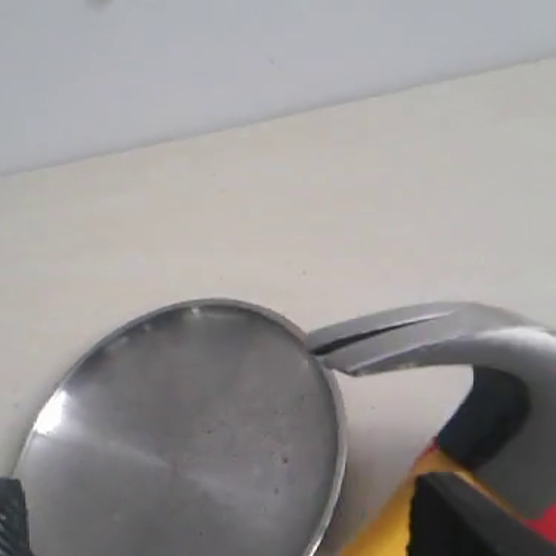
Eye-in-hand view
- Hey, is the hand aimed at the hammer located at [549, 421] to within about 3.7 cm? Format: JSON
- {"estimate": false}
